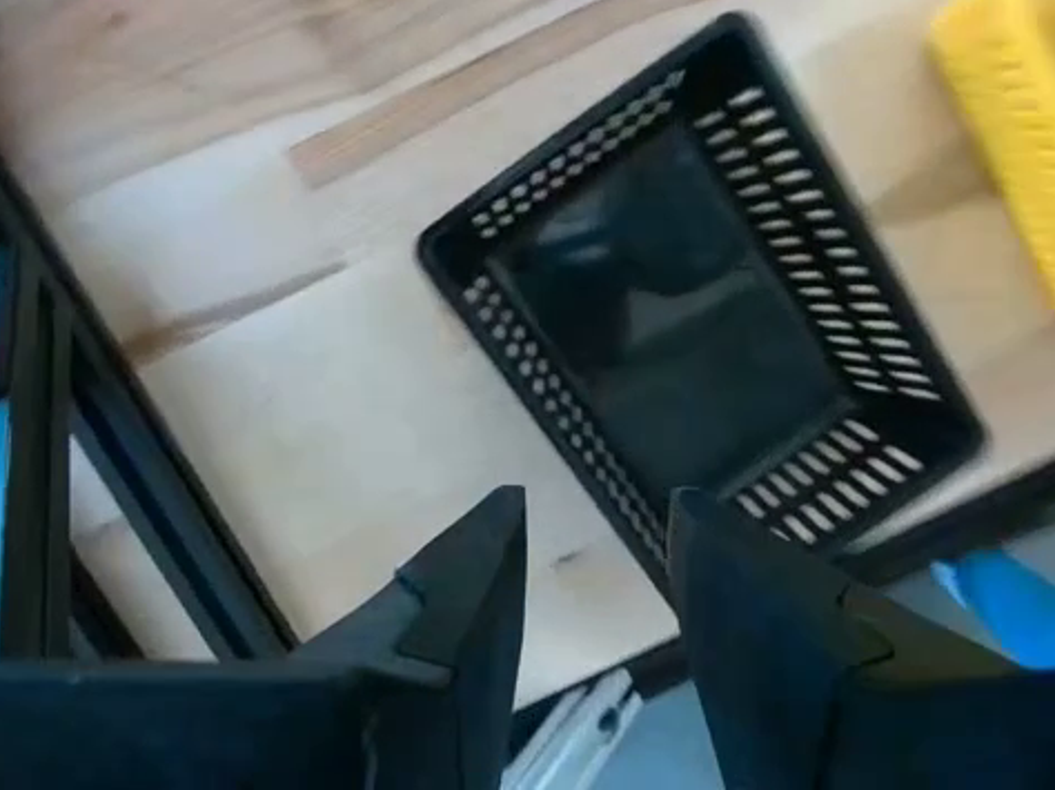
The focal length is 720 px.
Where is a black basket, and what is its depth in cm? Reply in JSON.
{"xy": [659, 270], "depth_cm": 26.3}
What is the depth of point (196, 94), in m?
0.240
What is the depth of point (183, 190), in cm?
24.6
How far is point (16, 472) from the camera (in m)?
0.181
